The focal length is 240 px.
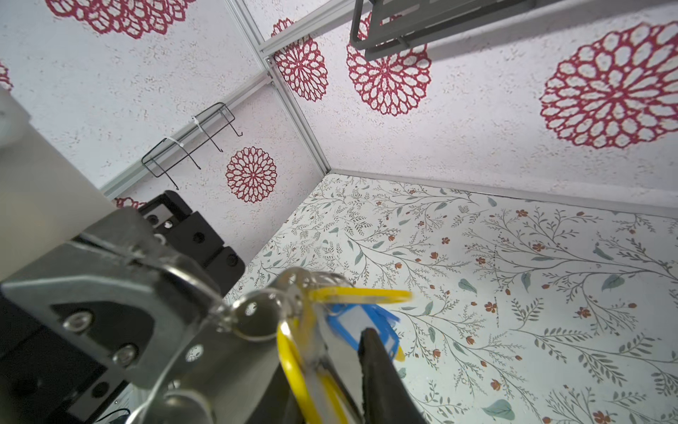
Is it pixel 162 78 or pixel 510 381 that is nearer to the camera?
pixel 510 381

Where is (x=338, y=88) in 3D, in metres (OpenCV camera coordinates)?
(0.004, -0.300, 0.646)

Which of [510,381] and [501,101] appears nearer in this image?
[510,381]

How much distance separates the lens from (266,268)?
2.240 ft

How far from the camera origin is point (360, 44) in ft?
1.261

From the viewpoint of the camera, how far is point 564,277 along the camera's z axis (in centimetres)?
35.8

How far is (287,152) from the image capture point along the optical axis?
847 millimetres

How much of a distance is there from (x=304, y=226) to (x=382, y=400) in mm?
691

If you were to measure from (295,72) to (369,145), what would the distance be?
300 millimetres

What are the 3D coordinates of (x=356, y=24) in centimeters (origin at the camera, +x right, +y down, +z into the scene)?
(3.2, -28.3, 39.5)

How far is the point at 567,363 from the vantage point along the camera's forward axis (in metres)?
0.298

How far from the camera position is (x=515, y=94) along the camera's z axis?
0.410 m

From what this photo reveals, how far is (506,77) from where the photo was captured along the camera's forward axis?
0.402 metres

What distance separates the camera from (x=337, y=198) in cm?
76.4

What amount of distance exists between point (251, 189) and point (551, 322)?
0.763 metres

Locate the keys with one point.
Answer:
(361, 318)

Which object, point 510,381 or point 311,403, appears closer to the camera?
point 311,403

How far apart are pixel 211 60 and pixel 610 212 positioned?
2.986 ft
